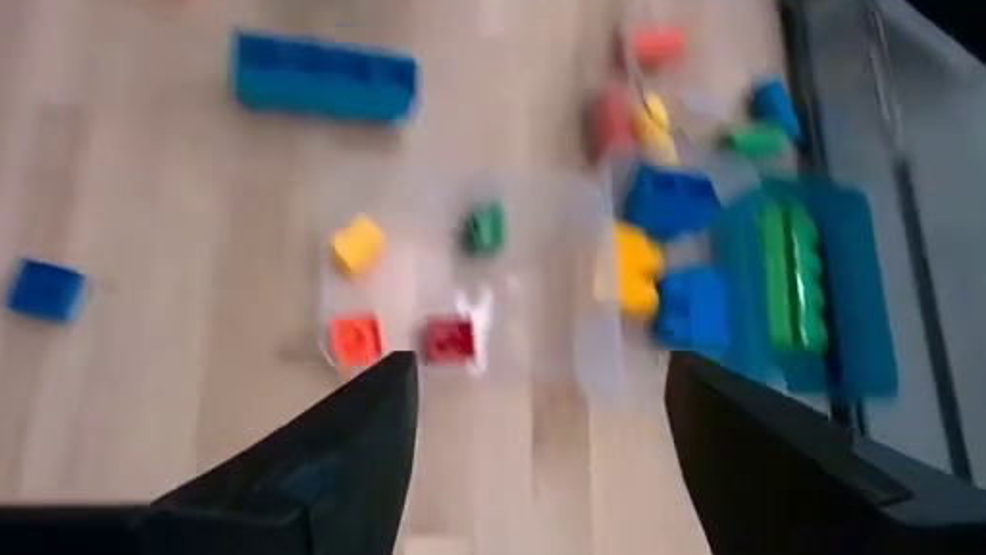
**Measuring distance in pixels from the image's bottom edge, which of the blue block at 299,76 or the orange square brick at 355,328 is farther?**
the blue block

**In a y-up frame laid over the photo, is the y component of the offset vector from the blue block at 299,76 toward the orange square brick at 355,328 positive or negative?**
negative

